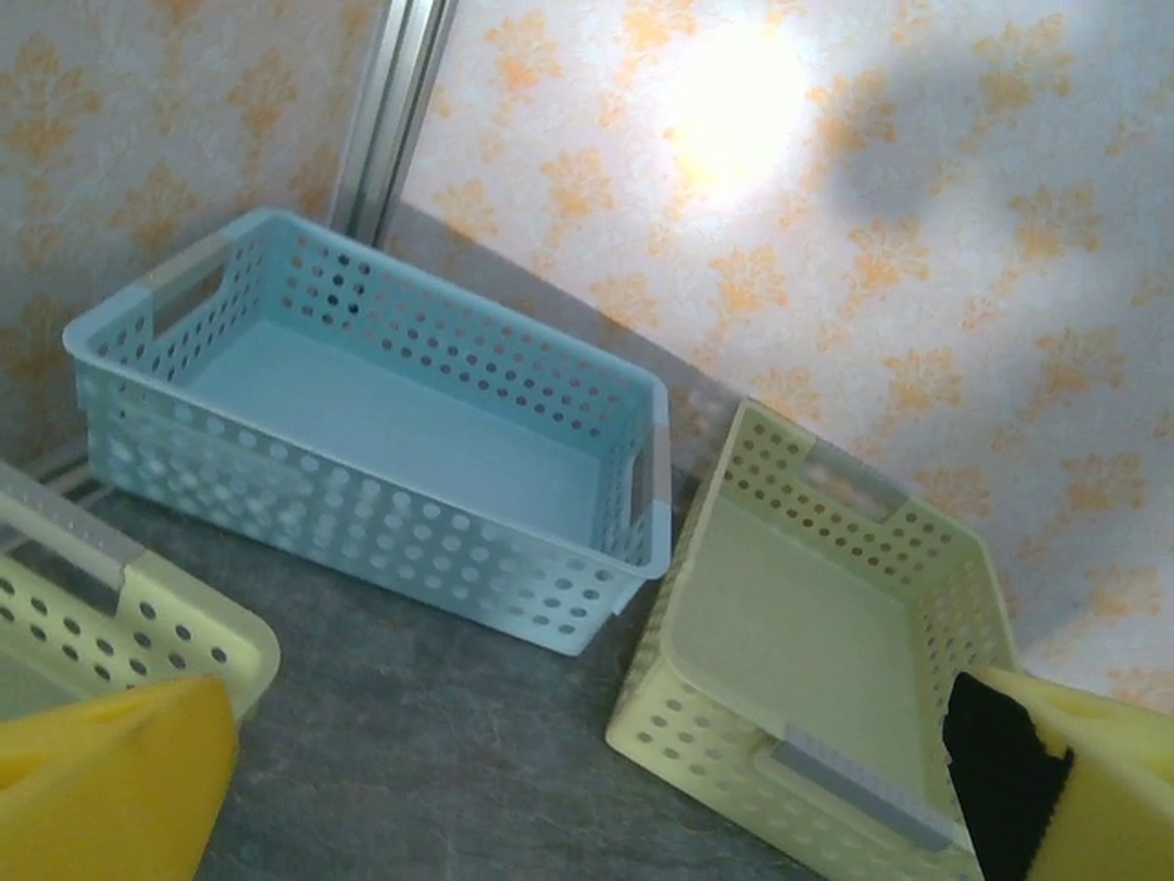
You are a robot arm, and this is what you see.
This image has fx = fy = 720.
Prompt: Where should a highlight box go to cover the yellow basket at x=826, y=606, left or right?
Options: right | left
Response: right

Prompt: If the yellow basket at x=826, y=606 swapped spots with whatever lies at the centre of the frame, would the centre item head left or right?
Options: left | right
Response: right

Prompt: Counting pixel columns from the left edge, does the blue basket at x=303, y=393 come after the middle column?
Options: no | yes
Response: no

